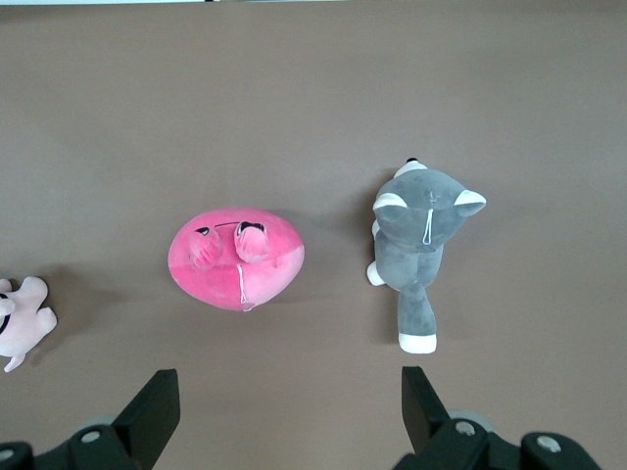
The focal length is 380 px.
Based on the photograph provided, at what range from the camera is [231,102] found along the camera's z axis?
60.9cm

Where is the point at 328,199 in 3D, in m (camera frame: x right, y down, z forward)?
(0.021, -0.061, 0.623)

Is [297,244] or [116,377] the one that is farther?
[116,377]

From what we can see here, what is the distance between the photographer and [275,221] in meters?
0.528

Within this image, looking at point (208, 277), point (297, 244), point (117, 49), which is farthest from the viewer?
point (117, 49)

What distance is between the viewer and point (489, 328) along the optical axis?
64.1cm

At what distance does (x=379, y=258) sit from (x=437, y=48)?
0.354 m

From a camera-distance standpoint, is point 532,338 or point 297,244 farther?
point 532,338

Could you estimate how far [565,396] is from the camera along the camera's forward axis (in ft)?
2.137

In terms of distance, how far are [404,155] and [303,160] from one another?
0.542 feet

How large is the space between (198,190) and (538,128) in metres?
0.568

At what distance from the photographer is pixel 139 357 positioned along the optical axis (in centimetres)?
63.4

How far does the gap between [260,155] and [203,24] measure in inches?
8.89

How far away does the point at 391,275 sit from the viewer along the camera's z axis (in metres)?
0.564

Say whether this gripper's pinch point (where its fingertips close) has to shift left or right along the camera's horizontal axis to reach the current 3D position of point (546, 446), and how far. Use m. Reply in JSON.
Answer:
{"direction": "right", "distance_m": 0.068}

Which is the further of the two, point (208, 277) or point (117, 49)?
point (117, 49)

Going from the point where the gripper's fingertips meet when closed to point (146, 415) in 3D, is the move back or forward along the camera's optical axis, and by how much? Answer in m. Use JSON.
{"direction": "back", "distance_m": 0.044}

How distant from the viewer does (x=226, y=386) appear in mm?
641

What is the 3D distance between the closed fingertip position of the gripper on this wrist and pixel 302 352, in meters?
0.494

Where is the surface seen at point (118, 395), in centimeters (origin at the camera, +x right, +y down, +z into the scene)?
(-33.6, 26.9, 63.8)

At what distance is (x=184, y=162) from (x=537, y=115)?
0.583 m

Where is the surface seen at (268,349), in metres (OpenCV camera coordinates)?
(-0.079, 0.190, 0.638)

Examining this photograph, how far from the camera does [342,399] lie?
2.119 ft

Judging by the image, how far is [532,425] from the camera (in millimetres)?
654

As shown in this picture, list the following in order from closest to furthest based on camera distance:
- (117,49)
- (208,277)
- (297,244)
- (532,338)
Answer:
(208,277) < (297,244) < (117,49) < (532,338)

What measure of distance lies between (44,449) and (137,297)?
311 mm

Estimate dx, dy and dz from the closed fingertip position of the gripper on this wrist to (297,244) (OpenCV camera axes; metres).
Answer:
(-0.016, -0.049, 0.379)
